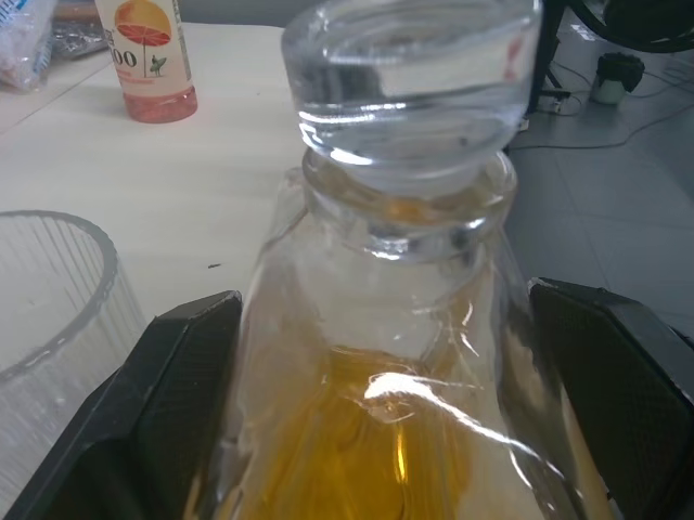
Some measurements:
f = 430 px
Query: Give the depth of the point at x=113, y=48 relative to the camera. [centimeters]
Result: ~33.9cm
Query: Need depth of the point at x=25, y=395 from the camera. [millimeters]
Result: ~85mm
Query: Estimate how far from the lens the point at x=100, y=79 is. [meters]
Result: ~0.437m
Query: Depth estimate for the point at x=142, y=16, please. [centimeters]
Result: ~32.3cm
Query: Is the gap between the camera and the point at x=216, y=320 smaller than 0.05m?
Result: nope
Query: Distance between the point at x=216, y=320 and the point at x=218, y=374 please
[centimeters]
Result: ~1.0cm
